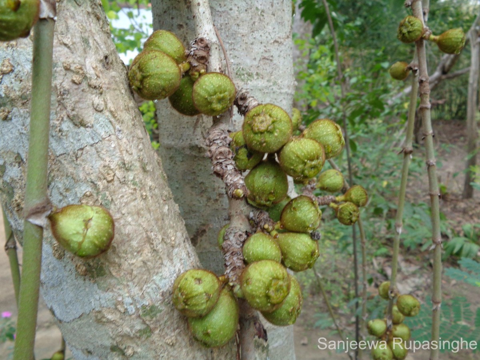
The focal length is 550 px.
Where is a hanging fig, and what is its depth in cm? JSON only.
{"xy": [83, 229], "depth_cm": 24.2}
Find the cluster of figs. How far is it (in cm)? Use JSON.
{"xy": [263, 186], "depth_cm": 30.2}
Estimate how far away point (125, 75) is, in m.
0.297
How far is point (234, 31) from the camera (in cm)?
36.8
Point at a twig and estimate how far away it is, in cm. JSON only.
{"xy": [402, 188], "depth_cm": 44.9}
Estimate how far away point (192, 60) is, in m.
0.312
